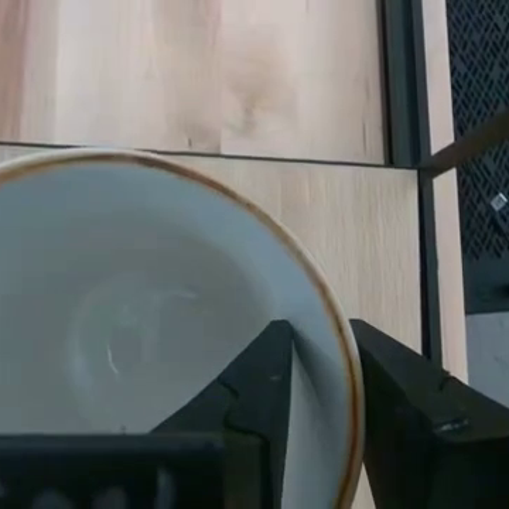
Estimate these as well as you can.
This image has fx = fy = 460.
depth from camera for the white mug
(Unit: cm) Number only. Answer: 12.7
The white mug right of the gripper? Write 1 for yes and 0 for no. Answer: 0
